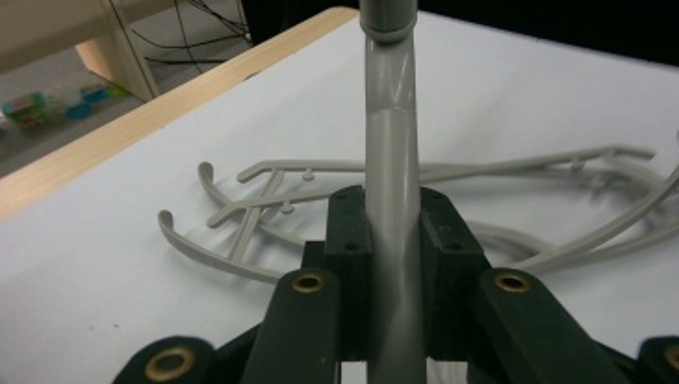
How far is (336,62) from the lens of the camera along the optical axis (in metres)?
0.499

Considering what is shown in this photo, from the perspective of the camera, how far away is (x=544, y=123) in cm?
38.5

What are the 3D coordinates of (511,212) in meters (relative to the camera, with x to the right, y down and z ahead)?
(0.135, 0.016, 0.312)

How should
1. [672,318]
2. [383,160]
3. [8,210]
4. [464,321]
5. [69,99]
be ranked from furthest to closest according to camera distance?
[69,99], [8,210], [672,318], [383,160], [464,321]

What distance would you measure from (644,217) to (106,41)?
172.8cm

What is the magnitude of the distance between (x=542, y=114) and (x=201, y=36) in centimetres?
184.6

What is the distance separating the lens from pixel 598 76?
43.2 cm

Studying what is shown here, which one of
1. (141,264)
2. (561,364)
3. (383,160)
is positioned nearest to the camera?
(561,364)

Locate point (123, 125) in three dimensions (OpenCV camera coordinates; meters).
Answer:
(-0.247, -0.077, 0.467)

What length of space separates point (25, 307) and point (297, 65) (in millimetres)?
361

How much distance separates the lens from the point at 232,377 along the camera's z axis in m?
0.065

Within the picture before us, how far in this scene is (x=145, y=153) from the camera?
1.311 feet

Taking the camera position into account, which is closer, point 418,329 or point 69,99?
point 418,329

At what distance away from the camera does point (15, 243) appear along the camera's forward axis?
1.078 ft

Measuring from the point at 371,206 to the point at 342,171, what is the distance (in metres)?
0.234

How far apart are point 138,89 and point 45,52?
34.2 cm

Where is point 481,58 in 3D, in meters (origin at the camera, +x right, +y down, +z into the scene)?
(0.172, -0.162, 0.481)

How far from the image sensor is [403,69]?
11.9 centimetres

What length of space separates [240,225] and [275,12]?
1.288 meters

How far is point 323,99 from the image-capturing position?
1.455 feet

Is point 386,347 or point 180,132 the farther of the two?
point 180,132

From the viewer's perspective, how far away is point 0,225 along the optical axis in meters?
0.347

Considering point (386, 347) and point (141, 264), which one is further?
point (141, 264)
